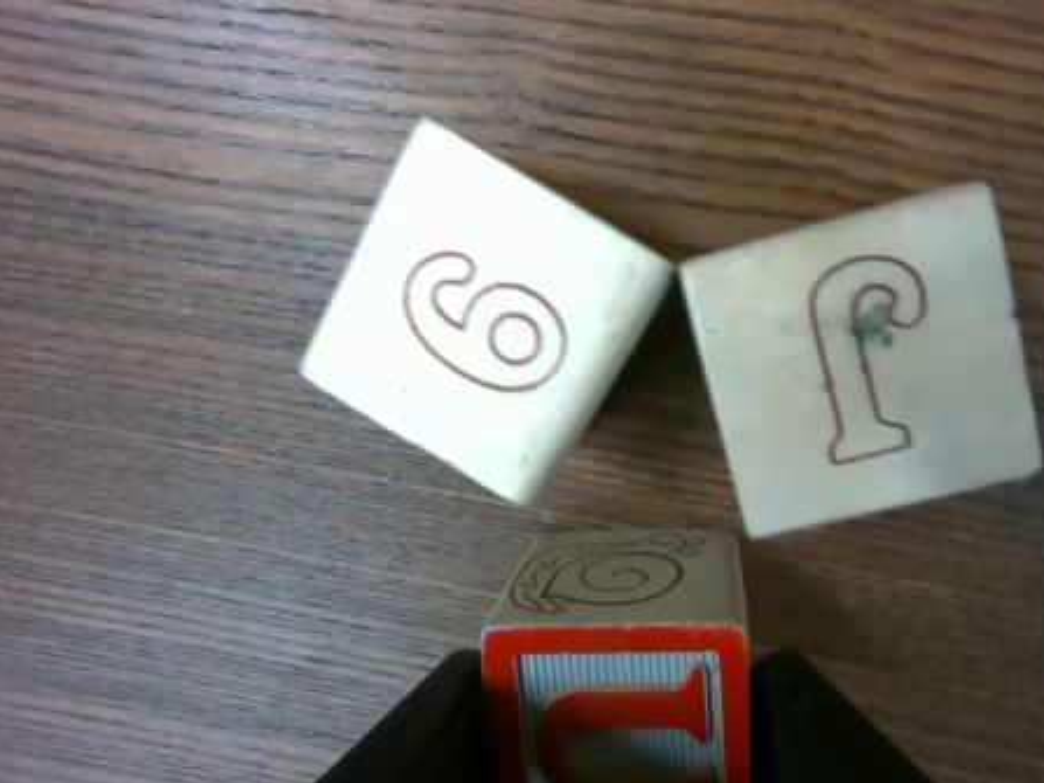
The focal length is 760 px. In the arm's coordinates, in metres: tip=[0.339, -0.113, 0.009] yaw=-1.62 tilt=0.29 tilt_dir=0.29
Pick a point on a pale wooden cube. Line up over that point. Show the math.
Pale wooden cube: at (613, 641)
Going straight down, the gripper lands at: (624, 690)
Offset right in the image ≈ 0.000 m
Offset up in the image ≈ 0.013 m
Image right, in the arm's axes = (cos(yaw), sin(yaw)) = (cos(-1.62), sin(-1.62)) = (-0.049, -0.999)
Image up, in the arm's axes = (-sin(yaw), cos(yaw)) = (0.999, -0.049)
Move = offset right · image right + offset up · image up = 0.000 · (-0.049, -0.999) + 0.013 · (0.999, -0.049) = (0.013, -0.001) m
New position = tip + move = (0.339, -0.113) + (0.013, -0.001) = (0.352, -0.114) m
Length of the move = √(0.013² + (-0.001)²) = 0.013 m
Lined up before moving (within 0.02 m)? 0.013 < 0.02, so yes
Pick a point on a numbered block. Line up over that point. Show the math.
Numbered block: at (855, 328)
Going straight down, the gripper lands at: (624, 690)
Offset right in the image ≈ 0.024 m
Offset up in the image ≈ 0.046 m
Image right, in the arm's axes = (cos(yaw), sin(yaw)) = (cos(-1.62), sin(-1.62)) = (-0.049, -0.999)
Image up, in the arm's axes = (-sin(yaw), cos(yaw)) = (0.999, -0.049)
Move = offset right · image right + offset up · image up = 0.024 · (-0.049, -0.999) + 0.046 · (0.999, -0.049) = (0.045, -0.026) m
New position = tip + move = (0.339, -0.113) + (0.045, -0.026) = (0.384, -0.139) m
Length of the move = √(0.045² + (-0.026)²) = 0.052 m
Lined up before moving (within 0.02 m)? 0.052 ≥ 0.02, so no
